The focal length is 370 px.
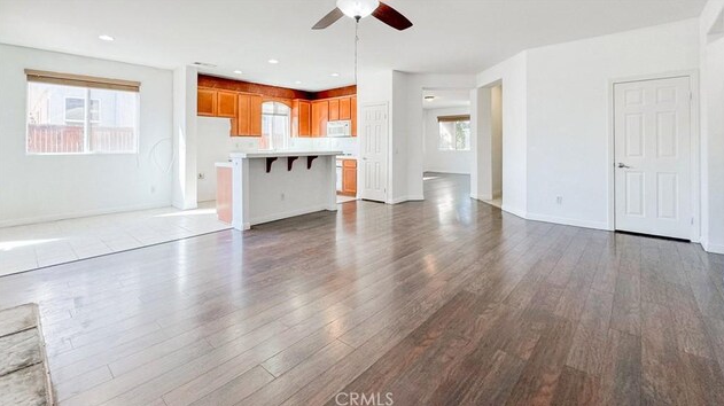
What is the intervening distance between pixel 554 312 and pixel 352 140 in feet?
22.6

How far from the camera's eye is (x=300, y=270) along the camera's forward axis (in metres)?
3.35

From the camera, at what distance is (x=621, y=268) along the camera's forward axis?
3.33 m

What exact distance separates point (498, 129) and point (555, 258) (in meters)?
5.38

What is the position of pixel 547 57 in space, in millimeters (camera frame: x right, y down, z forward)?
(2634, -2057, 5244)

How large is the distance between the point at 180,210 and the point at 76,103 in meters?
2.27

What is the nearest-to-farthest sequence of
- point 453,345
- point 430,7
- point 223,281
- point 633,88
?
point 453,345
point 223,281
point 430,7
point 633,88

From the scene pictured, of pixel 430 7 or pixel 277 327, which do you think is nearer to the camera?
pixel 277 327

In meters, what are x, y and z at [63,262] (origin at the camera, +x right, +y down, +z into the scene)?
(-2.86, 0.57, 3.57)

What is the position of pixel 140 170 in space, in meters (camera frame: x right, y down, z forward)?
(-3.97, -0.59, 6.67)

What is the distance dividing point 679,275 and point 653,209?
1.74 m

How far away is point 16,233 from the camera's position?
4830 millimetres

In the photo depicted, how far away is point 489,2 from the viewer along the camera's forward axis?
12.3ft

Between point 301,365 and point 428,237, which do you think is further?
point 428,237

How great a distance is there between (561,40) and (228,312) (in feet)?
17.2

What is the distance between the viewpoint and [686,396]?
1.60m

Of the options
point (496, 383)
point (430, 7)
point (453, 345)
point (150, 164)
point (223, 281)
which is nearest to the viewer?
point (496, 383)

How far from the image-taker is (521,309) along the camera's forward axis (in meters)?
2.48

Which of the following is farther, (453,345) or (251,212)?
(251,212)

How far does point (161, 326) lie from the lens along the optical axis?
2274 mm

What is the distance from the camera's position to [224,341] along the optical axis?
82.2 inches

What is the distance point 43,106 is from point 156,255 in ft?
12.5

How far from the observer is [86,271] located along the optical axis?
330 cm
